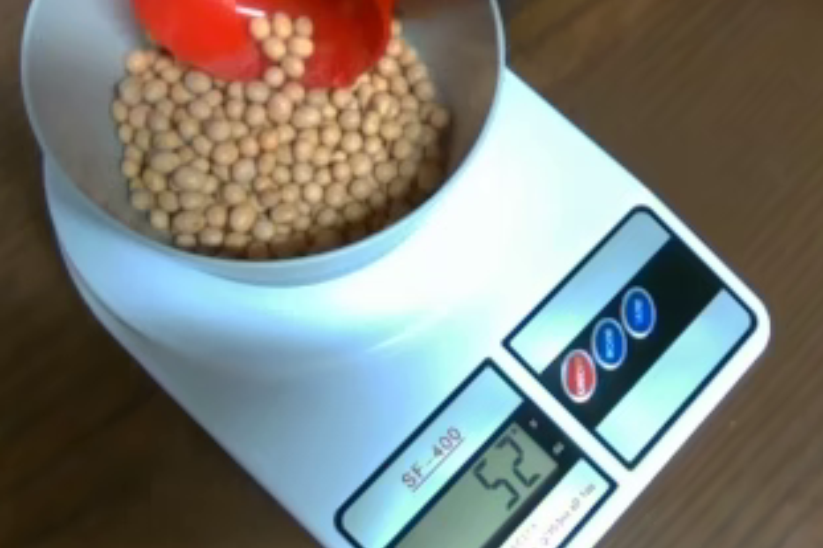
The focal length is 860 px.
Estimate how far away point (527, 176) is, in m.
0.28
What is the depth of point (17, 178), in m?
0.29
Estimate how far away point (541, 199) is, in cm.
27.6
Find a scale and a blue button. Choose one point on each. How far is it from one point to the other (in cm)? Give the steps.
Scale: at (456, 395), depth ≈ 25.8 cm
Blue button: at (639, 303), depth ≈ 27.3 cm
Gap in the image plane ≈ 6.5 cm
Depth gap = 27.3 - 25.8 = 1.5 cm
Straight-line distance = √(gap in the image plane² + depth gap²) = √(6.5² + 1.5²) = 6.7 cm
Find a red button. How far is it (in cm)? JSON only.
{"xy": [580, 366], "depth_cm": 26.6}
